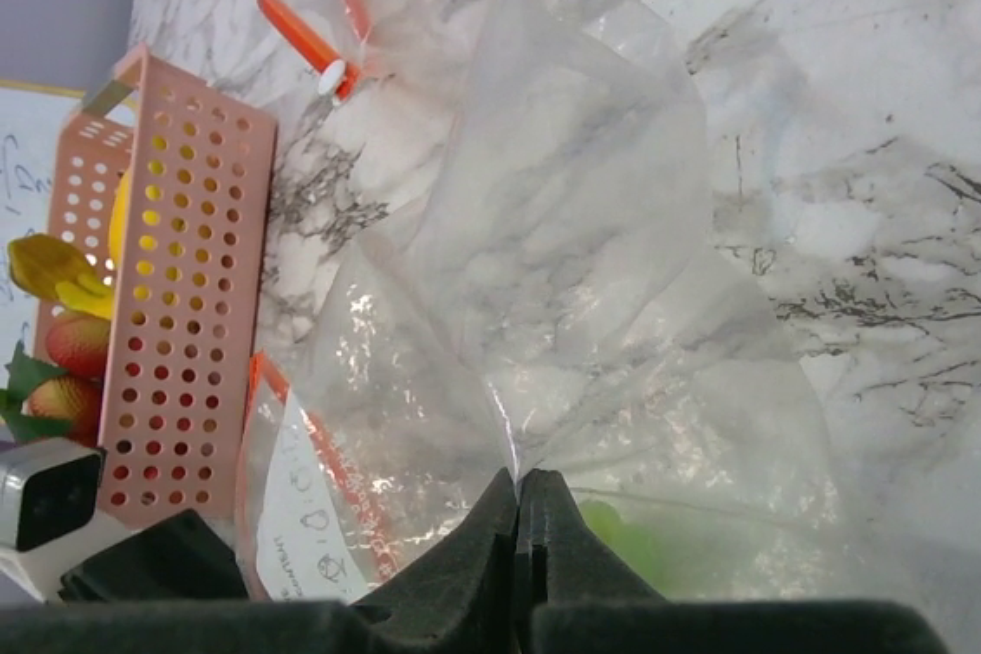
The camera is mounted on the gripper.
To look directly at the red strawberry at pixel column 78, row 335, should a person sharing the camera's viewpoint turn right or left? Left
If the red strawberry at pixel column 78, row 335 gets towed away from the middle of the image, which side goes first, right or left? Left
